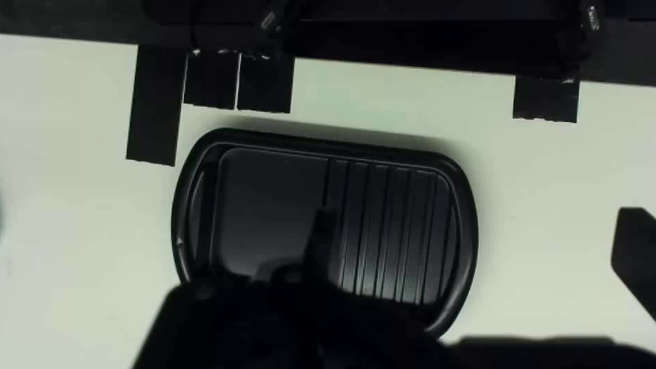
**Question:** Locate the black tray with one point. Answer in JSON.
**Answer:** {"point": [385, 223]}

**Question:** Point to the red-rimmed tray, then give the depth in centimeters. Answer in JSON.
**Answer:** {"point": null, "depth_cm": null}

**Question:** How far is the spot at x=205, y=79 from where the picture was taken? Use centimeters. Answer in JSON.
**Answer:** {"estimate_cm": 47.1}

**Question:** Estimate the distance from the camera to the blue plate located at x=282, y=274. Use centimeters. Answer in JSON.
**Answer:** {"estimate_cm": null}

